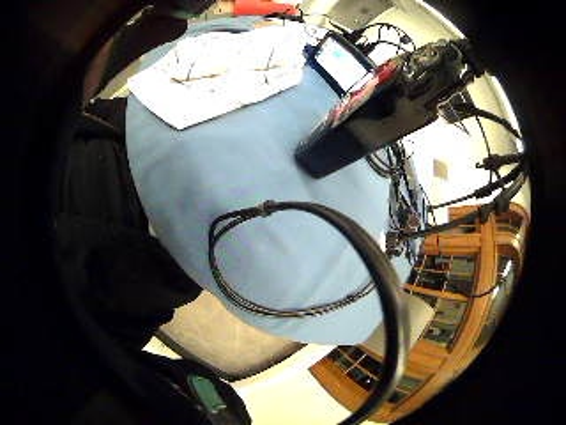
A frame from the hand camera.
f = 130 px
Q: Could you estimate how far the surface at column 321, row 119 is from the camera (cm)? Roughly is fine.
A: about 19cm
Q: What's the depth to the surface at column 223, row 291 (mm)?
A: about 115mm
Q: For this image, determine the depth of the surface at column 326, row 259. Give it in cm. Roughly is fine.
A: about 17cm
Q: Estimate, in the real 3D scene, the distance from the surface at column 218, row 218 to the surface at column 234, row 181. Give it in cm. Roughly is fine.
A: about 4cm
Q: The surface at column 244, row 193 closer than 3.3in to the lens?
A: no
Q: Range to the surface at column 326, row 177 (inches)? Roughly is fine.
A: about 7in
